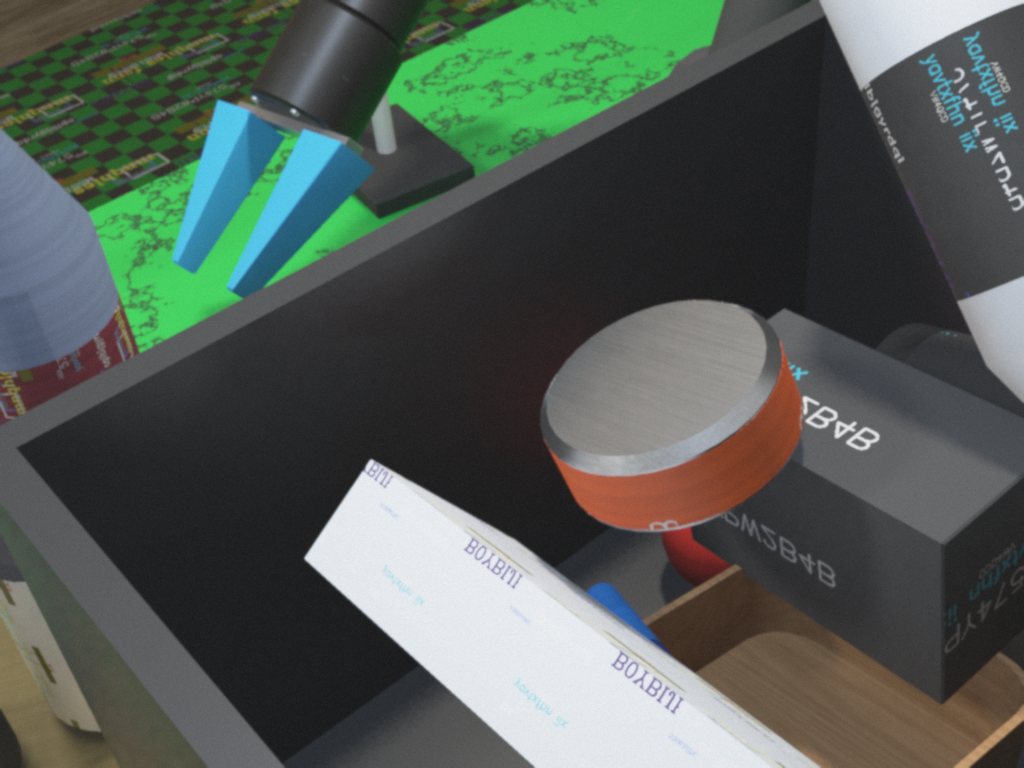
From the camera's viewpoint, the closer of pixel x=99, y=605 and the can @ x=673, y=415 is pixel x=99, y=605.
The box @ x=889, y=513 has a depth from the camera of 415 millimetres.
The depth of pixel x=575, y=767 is 342 millimetres.
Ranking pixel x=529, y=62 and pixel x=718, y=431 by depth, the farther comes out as pixel x=529, y=62.
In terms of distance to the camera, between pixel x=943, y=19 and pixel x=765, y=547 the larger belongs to pixel x=765, y=547.
